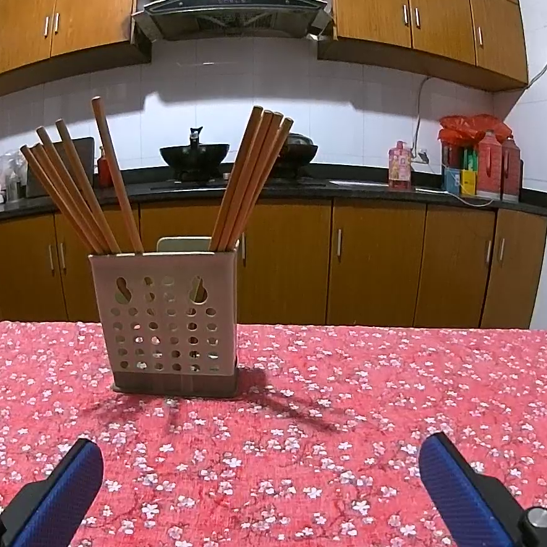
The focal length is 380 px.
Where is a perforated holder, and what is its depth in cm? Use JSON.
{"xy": [164, 303], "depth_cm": 33.2}
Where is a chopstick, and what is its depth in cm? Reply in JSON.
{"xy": [78, 172], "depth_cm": 26.5}
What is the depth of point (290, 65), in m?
1.674
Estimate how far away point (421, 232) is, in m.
1.493
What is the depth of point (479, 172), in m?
1.619
